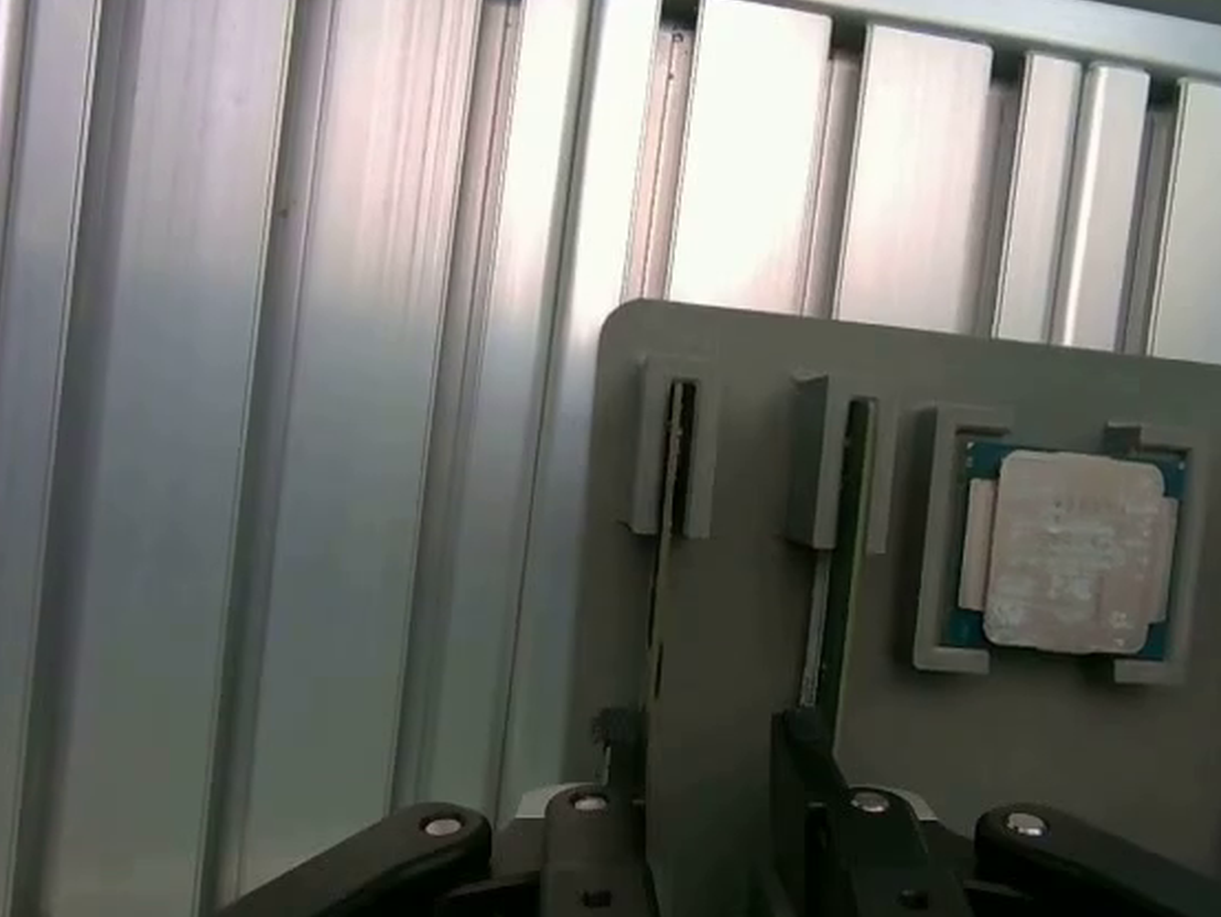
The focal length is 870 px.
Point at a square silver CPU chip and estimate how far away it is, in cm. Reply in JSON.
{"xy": [1067, 552], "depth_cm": 18.8}
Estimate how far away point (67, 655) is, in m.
0.192
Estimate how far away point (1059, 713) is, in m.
0.203
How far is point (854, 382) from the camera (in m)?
0.175
